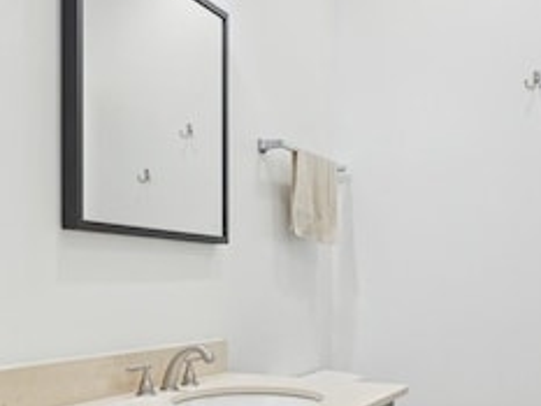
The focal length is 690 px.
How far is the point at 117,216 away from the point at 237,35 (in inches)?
36.1

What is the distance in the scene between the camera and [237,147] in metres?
2.23

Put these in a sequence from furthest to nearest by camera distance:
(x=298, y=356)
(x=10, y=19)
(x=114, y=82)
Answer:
(x=298, y=356)
(x=114, y=82)
(x=10, y=19)

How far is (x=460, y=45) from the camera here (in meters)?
2.86

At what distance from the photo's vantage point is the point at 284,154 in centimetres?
244

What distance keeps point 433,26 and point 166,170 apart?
4.94ft

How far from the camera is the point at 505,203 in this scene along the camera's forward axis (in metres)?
2.71

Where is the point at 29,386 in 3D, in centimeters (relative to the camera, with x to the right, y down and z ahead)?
(-48, 36, 128)

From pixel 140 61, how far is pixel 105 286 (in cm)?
58

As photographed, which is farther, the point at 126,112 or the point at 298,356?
the point at 298,356

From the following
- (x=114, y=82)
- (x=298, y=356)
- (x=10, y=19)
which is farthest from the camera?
(x=298, y=356)

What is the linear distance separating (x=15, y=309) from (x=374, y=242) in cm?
181

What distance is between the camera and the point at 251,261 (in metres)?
2.27

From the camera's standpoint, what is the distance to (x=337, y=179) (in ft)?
9.10

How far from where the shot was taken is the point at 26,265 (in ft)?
4.48

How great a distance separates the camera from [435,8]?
2.93 meters

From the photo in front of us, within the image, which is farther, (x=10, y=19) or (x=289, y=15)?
(x=289, y=15)

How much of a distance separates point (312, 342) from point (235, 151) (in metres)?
0.84

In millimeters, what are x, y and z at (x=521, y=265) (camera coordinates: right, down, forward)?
(882, 244, 2653)

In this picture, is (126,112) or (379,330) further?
(379,330)

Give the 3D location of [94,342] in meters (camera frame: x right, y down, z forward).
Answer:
(-0.41, 0.32, 1.53)

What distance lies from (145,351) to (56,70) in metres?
0.69

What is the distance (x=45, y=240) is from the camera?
1424 mm
